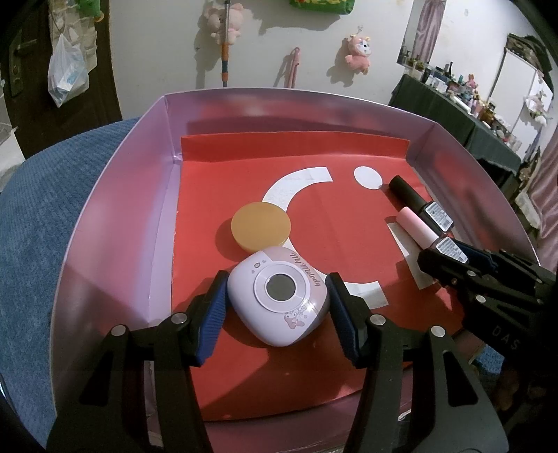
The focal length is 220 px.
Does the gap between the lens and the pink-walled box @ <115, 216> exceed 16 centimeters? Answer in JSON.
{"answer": false}
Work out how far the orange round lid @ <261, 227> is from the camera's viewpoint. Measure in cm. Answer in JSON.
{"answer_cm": 13.4}
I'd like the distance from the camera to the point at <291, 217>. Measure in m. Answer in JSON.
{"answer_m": 0.162}
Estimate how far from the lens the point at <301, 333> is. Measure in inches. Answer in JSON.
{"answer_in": 3.6}
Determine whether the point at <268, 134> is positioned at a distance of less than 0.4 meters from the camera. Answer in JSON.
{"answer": true}
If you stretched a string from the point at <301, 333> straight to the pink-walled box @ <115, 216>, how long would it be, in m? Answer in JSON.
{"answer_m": 0.109}
